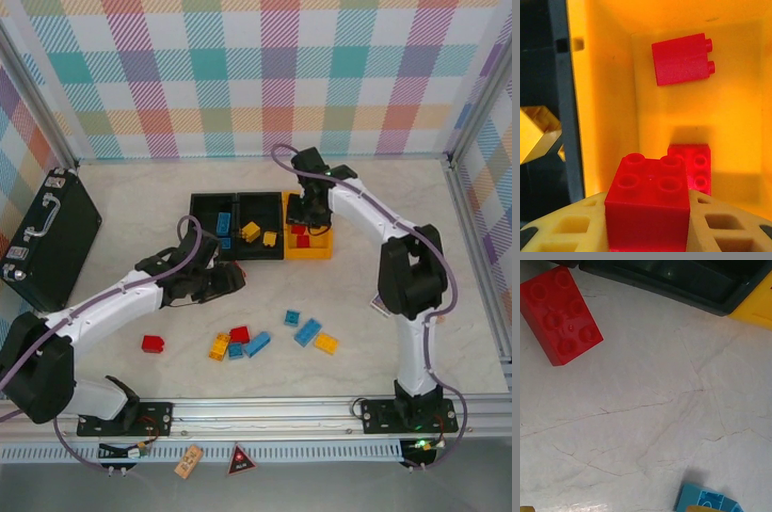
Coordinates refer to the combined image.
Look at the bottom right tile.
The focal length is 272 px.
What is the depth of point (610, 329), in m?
0.19
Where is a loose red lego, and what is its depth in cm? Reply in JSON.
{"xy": [557, 315], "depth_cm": 15.1}
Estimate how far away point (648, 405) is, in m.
0.21
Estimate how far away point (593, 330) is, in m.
0.16
